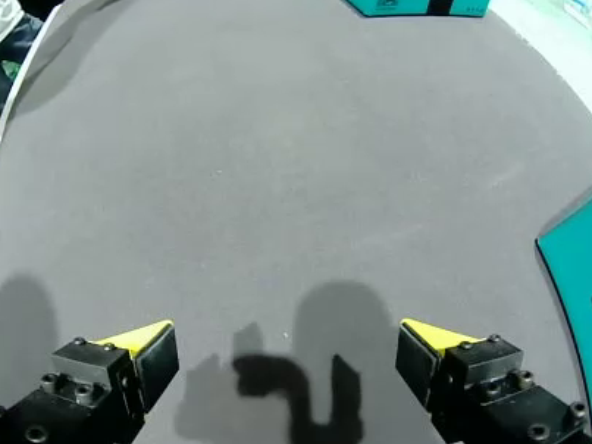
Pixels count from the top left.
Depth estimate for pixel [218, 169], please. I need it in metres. 0.282 m
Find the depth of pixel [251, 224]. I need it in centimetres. 25.9 cm
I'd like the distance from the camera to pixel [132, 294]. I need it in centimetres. 23.1 cm
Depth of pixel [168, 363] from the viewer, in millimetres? 97 mm
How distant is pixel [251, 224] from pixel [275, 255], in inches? 1.3 in
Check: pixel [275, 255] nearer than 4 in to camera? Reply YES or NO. NO
